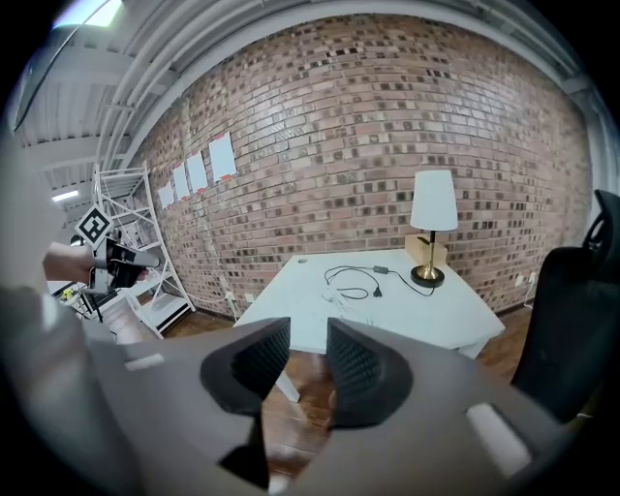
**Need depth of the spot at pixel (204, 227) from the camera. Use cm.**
106.2 cm

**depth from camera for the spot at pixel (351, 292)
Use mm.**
493 mm

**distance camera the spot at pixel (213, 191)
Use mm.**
924 mm

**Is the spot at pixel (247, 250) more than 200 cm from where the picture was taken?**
nope

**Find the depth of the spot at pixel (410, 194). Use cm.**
64.3 cm

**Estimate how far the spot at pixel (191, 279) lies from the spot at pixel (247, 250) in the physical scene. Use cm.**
103.5 cm

